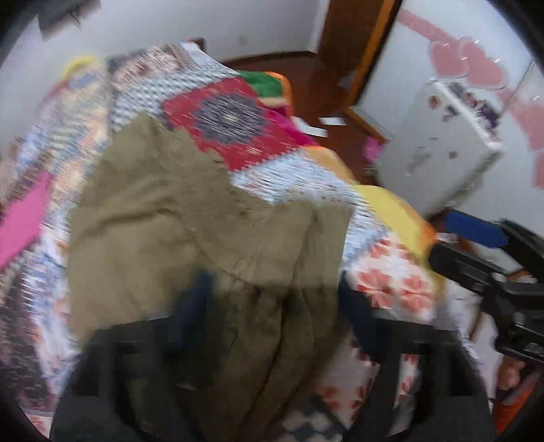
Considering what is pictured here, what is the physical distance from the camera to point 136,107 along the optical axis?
267 mm

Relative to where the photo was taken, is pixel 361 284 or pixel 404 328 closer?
pixel 404 328

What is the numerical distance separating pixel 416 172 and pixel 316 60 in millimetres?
1799

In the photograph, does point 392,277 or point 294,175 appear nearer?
point 392,277

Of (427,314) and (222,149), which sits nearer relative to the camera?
(427,314)

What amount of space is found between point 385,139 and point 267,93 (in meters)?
0.99

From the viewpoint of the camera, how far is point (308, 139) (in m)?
0.36

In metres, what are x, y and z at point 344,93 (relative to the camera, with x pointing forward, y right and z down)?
(1.384, 0.571, -1.009)

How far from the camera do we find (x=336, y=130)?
1.13 m

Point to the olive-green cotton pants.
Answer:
(177,217)

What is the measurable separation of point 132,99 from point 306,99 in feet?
4.09

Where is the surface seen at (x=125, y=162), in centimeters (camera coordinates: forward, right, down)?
(17.3, -15.4, -6.0)

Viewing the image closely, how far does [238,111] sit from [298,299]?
29.4 centimetres

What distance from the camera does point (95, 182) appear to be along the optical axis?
176 millimetres

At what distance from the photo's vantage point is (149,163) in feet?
0.60

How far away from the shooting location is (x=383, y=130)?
105.1 cm

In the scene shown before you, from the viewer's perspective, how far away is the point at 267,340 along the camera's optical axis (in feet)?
0.40

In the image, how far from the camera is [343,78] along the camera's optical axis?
4.435ft
